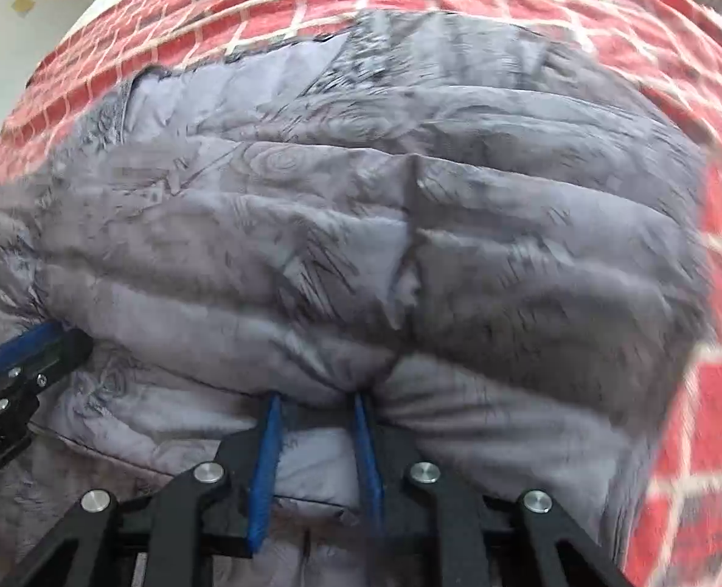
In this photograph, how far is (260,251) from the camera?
0.365ft

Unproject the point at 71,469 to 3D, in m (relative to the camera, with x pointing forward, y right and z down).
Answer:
(0.126, -0.140, 0.086)

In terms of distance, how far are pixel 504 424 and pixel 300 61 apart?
8.00 inches

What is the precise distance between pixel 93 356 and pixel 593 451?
0.20 metres

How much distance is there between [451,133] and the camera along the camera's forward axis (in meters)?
0.11

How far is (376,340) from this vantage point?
0.11m

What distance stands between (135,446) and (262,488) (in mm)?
80

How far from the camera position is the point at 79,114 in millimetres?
266

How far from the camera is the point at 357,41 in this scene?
17.0 cm

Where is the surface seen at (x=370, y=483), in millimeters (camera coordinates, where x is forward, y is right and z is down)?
(76, 3, 42)

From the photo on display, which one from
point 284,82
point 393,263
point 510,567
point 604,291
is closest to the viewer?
point 510,567

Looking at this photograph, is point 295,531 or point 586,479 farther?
point 295,531

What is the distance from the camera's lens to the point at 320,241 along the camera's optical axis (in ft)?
0.35

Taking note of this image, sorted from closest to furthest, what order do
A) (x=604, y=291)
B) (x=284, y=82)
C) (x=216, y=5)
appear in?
(x=604, y=291) → (x=284, y=82) → (x=216, y=5)

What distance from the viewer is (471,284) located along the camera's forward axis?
0.314 ft

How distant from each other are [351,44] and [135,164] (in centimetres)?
12.7

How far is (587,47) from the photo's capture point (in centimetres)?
15.2

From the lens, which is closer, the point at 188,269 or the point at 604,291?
the point at 604,291

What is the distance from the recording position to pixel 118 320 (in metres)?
0.12

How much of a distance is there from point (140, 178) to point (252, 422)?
10.6 centimetres

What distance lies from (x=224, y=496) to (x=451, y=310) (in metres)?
0.07

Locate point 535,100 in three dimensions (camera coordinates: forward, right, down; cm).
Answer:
(11.6, 6.7, -7.2)

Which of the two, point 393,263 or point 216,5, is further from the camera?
point 216,5
